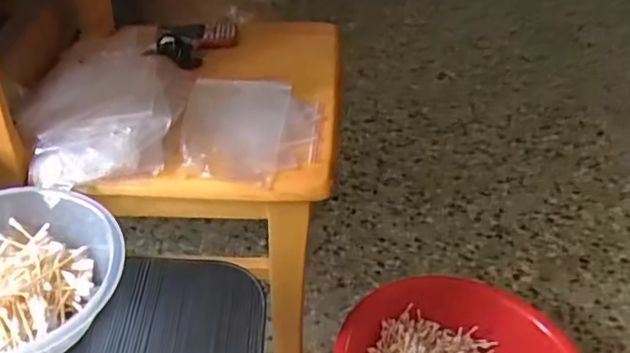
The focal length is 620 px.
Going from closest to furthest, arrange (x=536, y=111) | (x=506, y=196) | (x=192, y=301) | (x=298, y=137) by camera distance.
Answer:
1. (x=192, y=301)
2. (x=298, y=137)
3. (x=506, y=196)
4. (x=536, y=111)

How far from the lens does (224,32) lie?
3.046 ft

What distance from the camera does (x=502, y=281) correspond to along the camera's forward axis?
45.00 inches

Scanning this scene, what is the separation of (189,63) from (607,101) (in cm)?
112.5

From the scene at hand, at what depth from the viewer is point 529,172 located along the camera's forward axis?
4.550 feet

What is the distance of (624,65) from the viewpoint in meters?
1.694

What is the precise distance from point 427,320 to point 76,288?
67.9 cm

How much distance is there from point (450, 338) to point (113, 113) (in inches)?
24.74

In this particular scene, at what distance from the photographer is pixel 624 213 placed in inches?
51.43

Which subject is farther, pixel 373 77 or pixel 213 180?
pixel 373 77

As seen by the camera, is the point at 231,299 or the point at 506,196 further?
the point at 506,196

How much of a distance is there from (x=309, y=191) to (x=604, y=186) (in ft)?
2.955

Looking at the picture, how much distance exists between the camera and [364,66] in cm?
168.8

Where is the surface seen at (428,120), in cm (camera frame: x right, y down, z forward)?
(26.1, -13.1, 150.8)

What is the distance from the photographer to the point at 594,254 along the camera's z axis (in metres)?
1.210

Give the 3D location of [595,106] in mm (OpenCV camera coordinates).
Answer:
(660, -165, 1581)

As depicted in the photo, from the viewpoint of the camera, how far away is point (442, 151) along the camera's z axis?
142.9 centimetres

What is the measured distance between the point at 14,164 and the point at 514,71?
1.315m

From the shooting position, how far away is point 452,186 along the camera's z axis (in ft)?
4.395

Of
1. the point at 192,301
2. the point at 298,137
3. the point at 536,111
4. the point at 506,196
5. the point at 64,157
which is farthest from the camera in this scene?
the point at 536,111

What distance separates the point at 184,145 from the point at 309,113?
16.2 cm

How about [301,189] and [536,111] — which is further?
[536,111]

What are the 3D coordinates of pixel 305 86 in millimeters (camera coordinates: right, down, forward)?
(-17, -129, 902)
